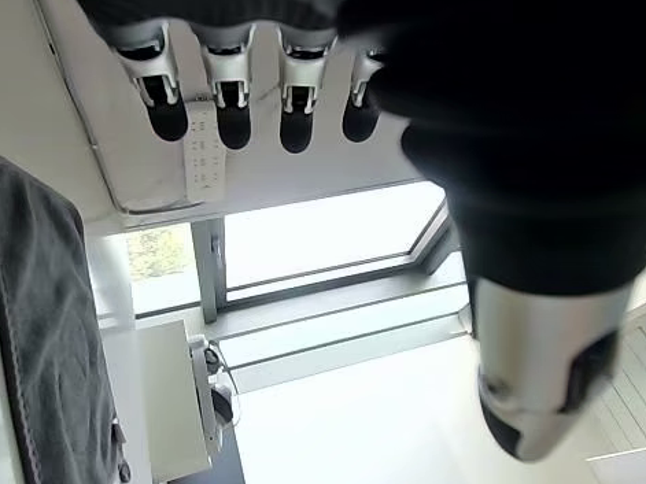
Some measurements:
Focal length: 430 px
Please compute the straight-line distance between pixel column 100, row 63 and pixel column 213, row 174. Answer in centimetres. They're about 25.7 centimetres apart.
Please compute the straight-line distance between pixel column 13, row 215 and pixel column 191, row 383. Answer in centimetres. They're about 62.7 centimetres apart.
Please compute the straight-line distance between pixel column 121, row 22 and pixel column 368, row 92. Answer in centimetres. They're about 4.9 centimetres apart.
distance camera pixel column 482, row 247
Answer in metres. Roughly 0.068 metres.
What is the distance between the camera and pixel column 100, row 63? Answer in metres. It's roughly 0.558 metres from the lens.
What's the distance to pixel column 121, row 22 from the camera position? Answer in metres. Its depth is about 0.078 metres.
